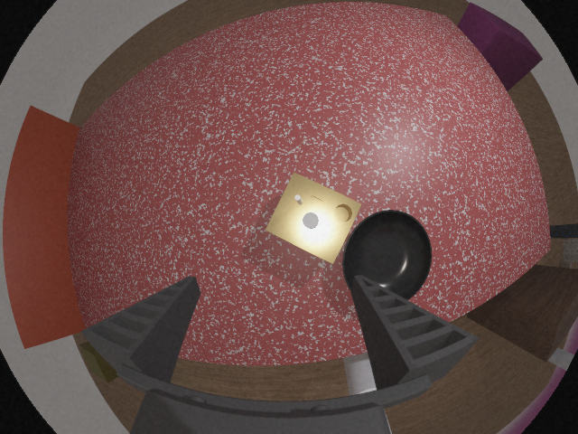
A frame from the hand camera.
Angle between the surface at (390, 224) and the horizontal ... 40 degrees
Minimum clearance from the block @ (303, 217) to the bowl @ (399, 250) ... 0.7 centimeters
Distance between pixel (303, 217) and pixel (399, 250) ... 20.2 centimeters
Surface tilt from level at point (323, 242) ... 0 degrees
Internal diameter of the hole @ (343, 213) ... 2.6 centimeters
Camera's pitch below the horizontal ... 81 degrees
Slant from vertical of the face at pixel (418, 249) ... 43 degrees
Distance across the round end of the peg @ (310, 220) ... 2.1 centimeters
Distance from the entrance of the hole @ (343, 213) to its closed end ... 3.3 centimeters
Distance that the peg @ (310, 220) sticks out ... 2.9 centimeters
